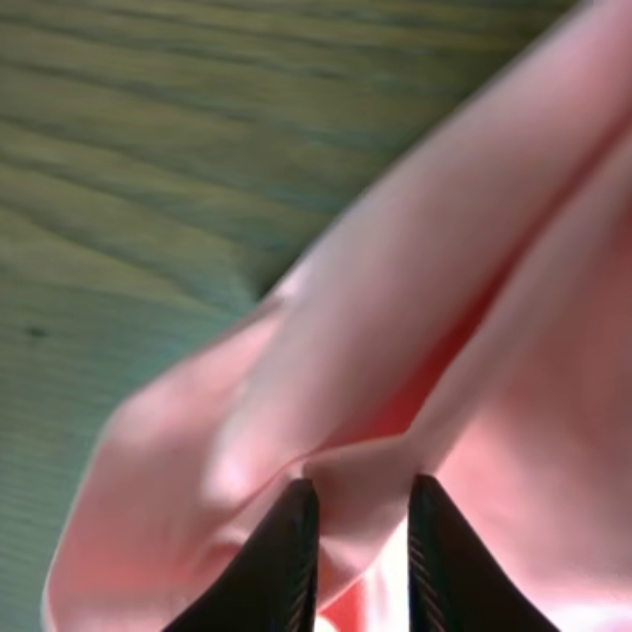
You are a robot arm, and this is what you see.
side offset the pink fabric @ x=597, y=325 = right by 6.1 cm
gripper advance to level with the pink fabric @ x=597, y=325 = 6.3 cm
